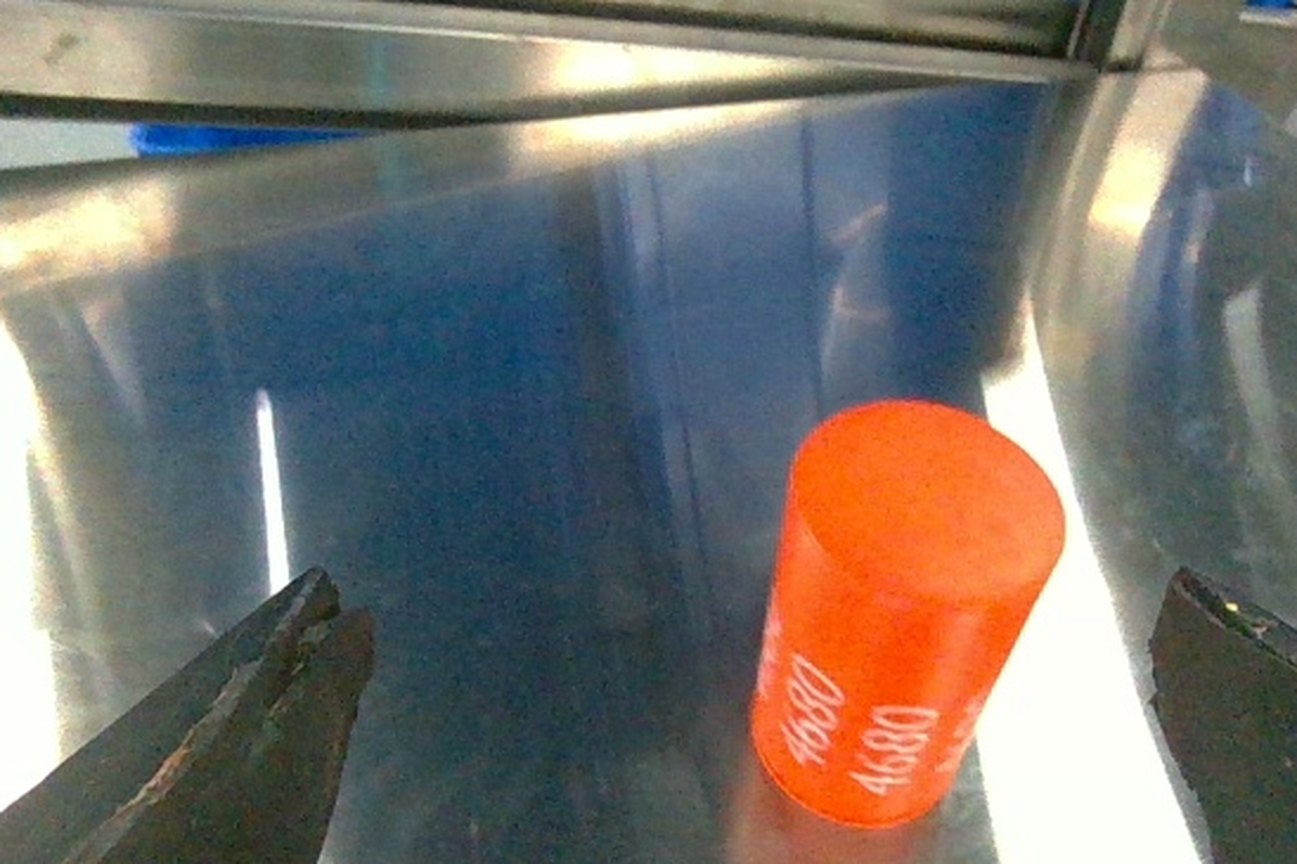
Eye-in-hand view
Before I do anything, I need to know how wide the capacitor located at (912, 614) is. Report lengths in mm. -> 44 millimeters.
